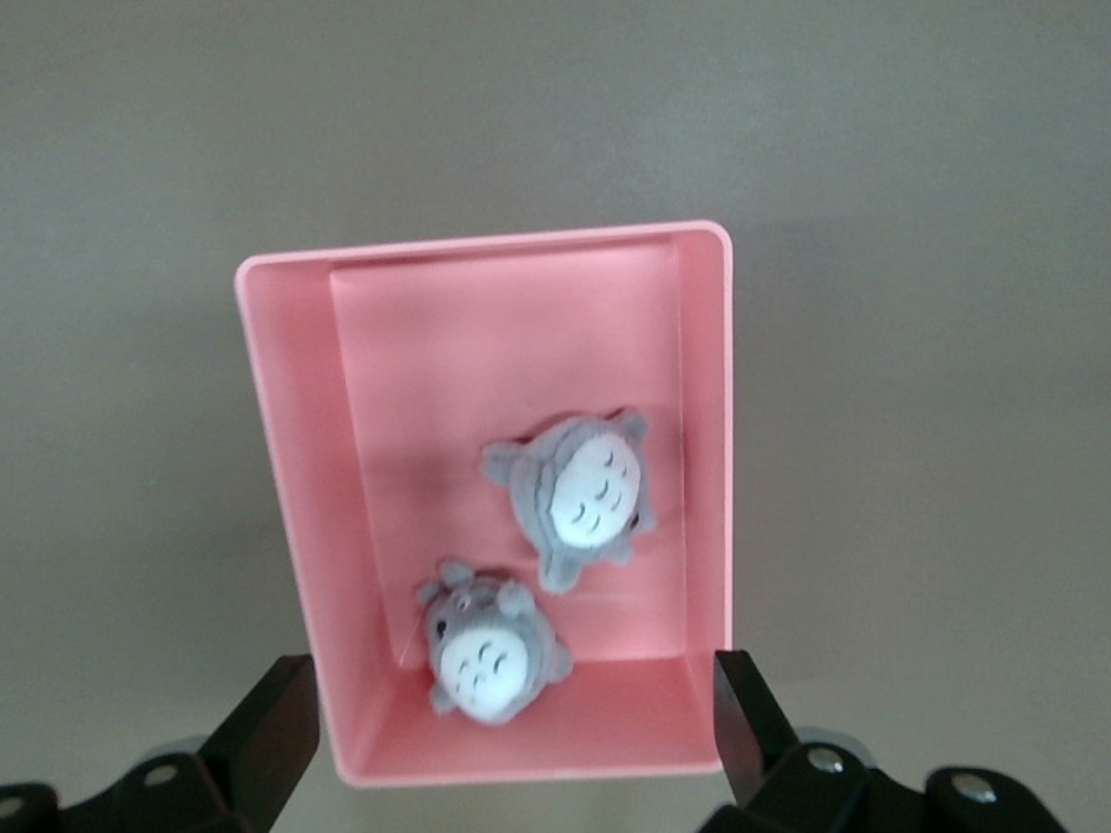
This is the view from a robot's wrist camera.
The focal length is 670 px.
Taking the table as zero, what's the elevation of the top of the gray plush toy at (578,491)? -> It reaches 7.2 centimetres.
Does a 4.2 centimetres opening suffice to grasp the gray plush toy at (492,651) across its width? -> no
